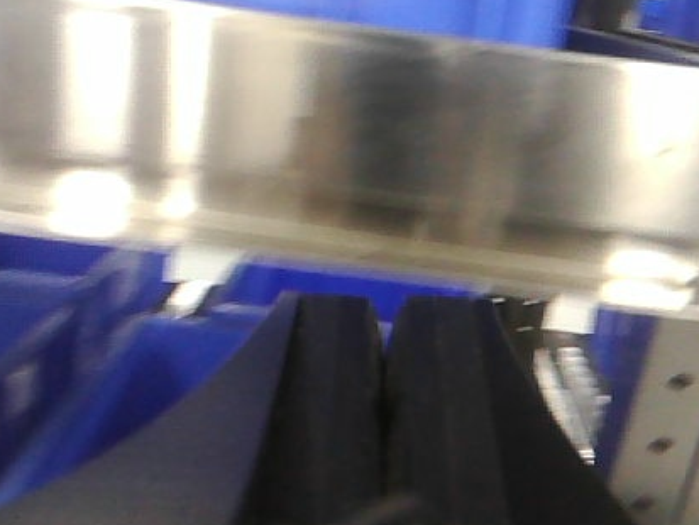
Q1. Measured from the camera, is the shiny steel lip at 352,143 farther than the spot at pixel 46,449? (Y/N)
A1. N

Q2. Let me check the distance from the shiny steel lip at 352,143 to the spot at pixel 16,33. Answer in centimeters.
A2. 12.9 cm

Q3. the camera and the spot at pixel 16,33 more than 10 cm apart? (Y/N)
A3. Y

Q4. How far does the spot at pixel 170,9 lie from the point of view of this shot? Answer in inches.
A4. 11.6 in

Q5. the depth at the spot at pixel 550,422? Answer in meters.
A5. 0.089 m

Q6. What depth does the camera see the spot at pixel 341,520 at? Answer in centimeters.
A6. 7.5 cm

